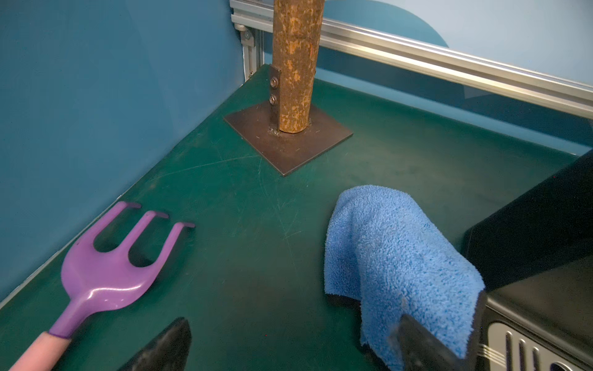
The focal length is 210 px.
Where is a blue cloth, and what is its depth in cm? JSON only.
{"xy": [391, 253], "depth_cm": 13.3}
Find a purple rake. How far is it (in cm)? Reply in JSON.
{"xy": [106, 276], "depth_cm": 15.2}
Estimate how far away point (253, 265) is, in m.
0.187
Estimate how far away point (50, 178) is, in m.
0.194
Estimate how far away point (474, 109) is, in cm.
36.4
